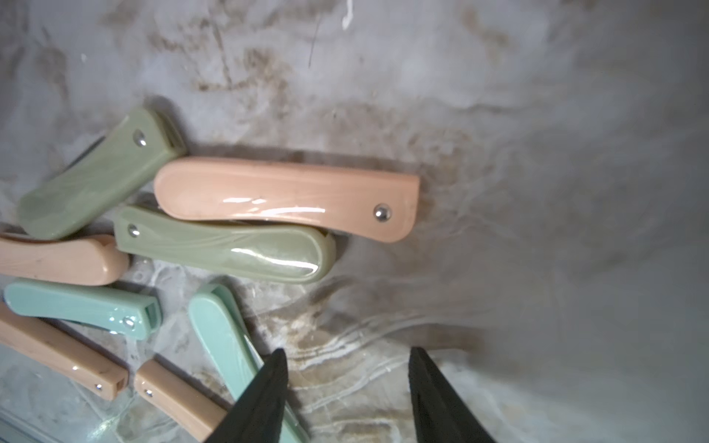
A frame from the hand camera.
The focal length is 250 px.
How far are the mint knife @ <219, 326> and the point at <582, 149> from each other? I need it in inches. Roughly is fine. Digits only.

6

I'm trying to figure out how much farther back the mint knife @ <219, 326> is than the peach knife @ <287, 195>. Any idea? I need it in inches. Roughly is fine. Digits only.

1

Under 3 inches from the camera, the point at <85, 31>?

no

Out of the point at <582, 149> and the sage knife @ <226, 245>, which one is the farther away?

sage knife @ <226, 245>

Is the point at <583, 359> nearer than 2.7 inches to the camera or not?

no

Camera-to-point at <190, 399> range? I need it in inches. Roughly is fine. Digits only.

5

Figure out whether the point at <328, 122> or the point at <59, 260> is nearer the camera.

point at <328, 122>

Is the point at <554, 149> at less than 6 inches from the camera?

yes

